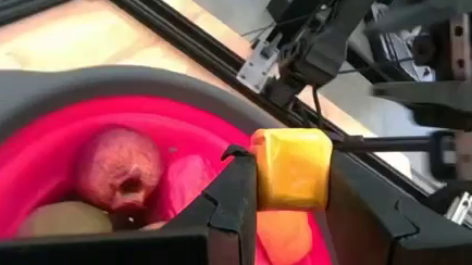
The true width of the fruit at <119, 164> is 0.039 m.
